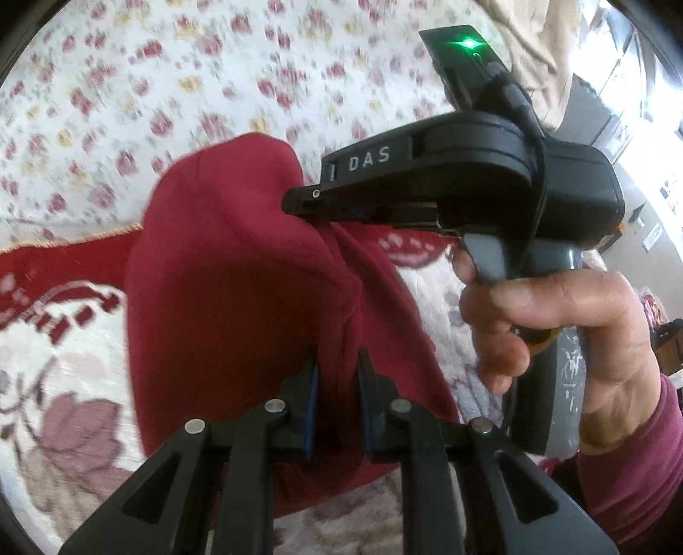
Distance between the surface at (x=526, y=303) and the surface at (x=125, y=370) please
(Unit: m) Answer in JSON.
Answer:
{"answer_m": 0.239}
Tell me if the surface at (x=505, y=329) is farther away than the surface at (x=211, y=392). Answer in JSON.
Answer:
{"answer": false}
How far do you reckon the surface at (x=121, y=336) is from the surface at (x=296, y=379)? (Unit: m) Answer in JSON.
Answer:
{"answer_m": 0.167}
From where the camera stands, is the surface at (x=296, y=379) or the surface at (x=125, y=370) closer? Answer in JSON.
Answer:
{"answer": "surface at (x=296, y=379)"}
